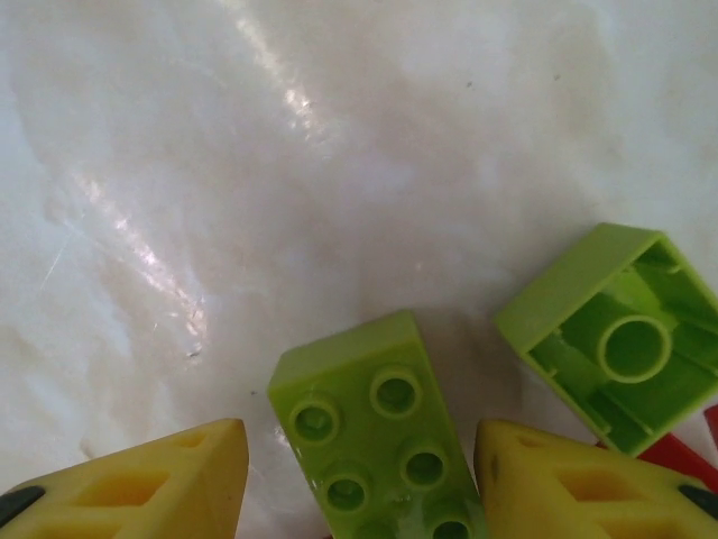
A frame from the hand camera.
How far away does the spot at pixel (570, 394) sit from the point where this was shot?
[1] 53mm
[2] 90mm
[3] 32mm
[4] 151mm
2
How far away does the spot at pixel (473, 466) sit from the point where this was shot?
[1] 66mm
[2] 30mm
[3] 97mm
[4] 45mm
3
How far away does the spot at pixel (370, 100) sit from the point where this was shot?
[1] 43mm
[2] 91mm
2
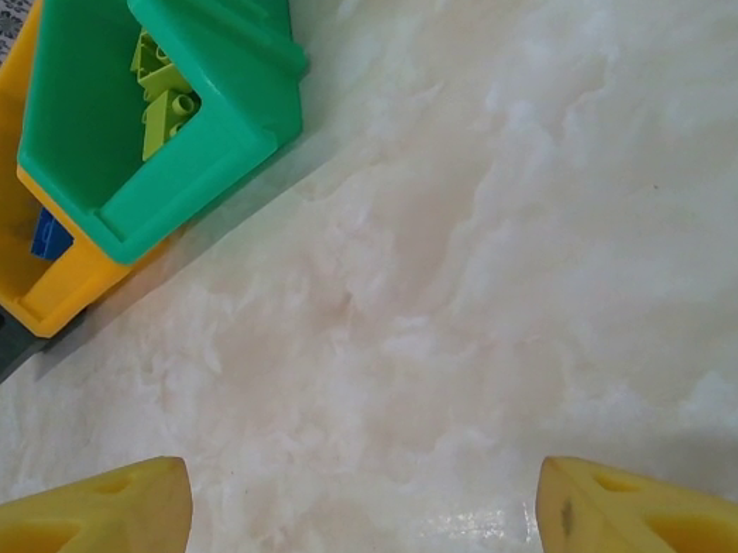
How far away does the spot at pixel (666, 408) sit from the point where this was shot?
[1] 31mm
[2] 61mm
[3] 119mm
3
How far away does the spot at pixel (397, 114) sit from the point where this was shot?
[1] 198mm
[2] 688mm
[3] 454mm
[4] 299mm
1
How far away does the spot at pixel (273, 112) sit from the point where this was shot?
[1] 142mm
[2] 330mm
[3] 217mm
3
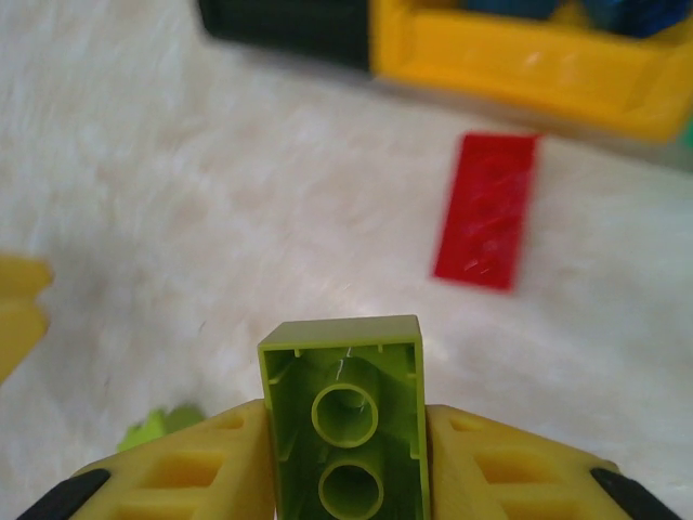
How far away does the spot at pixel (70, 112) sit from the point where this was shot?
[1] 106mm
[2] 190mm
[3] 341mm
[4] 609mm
3
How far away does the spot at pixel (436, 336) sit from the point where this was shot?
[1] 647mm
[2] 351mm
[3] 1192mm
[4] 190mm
4
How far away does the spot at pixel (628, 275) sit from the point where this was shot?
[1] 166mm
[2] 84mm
1
